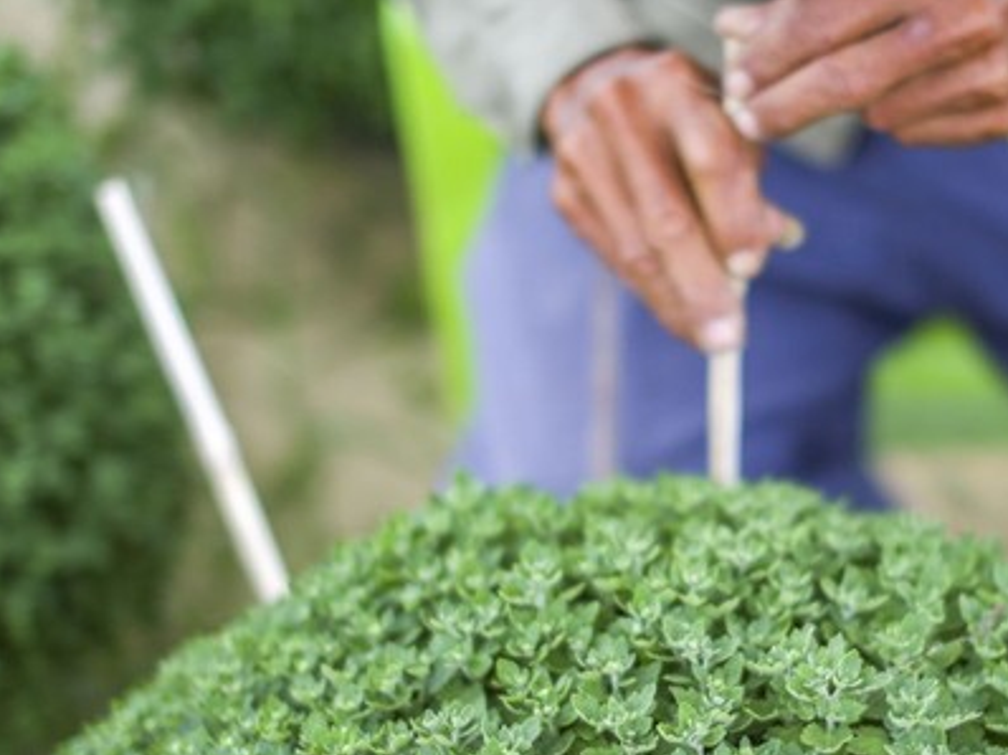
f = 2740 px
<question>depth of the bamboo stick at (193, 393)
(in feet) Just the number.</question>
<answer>3.9</answer>
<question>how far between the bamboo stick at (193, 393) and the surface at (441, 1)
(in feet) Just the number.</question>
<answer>0.8</answer>
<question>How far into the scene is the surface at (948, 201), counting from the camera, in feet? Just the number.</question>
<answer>4.4</answer>
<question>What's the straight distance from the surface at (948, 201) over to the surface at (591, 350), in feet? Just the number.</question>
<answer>0.6</answer>
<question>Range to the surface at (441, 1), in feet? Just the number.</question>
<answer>4.2</answer>
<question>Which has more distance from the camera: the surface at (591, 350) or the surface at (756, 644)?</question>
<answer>surface at (591, 350)</answer>
